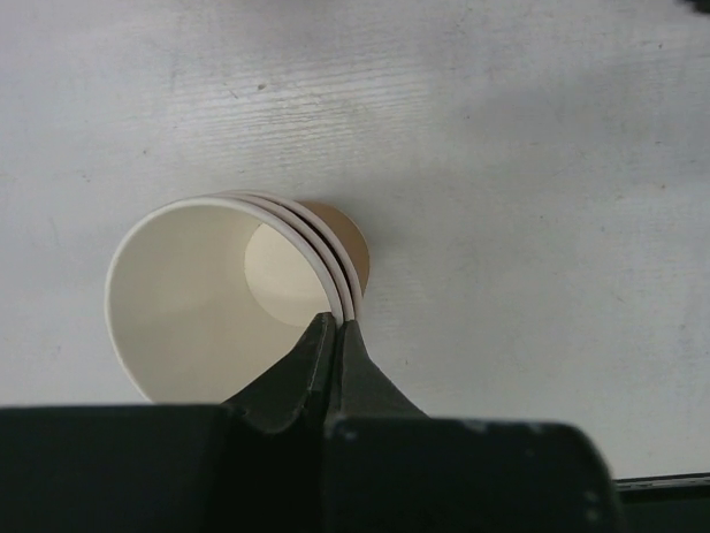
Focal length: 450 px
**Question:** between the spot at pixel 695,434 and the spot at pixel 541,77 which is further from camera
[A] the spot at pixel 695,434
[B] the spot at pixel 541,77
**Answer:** [A]

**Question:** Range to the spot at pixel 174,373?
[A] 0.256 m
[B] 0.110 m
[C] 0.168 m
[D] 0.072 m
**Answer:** [C]

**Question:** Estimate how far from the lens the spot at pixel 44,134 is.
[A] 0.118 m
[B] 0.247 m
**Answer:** [B]

